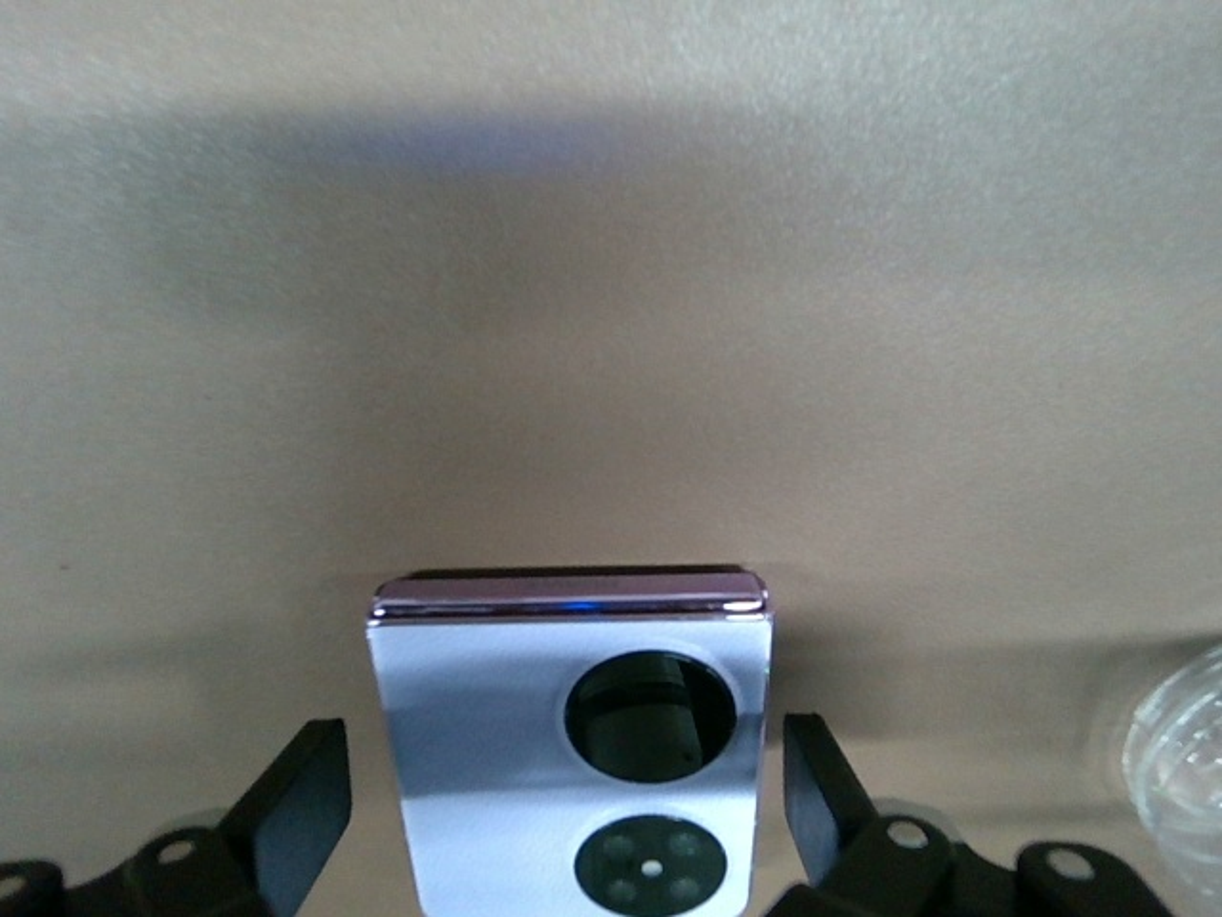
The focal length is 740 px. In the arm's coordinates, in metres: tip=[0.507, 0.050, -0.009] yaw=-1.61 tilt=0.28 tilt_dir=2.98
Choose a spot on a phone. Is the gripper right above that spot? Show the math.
Phone: at (476, 726)
Going straight down, the gripper lands at: (567, 730)
Error right in the picture ≈ -0.015 m
Error up in the picture ≈ 0.020 m
Picture right, in the arm's axes = (cos(yaw), sin(yaw)) = (cos(-1.61), sin(-1.61)) = (-0.039, -0.999)
Picture up, in the arm's axes = (-sin(yaw), cos(yaw)) = (0.999, -0.039)
Move = error right * picture right + error up * picture up = -0.015 * (-0.039, -0.999) + 0.020 * (0.999, -0.039) = (0.021, 0.014) m
Goal = tip + move = (0.507, 0.050) + (0.021, 0.014) = (0.528, 0.064) m
Distance to move = sqrt(0.021^2 + 0.014^2) = 0.025 m
Lined up (within 0.02 m)? 0.025 >= 0.02, so no
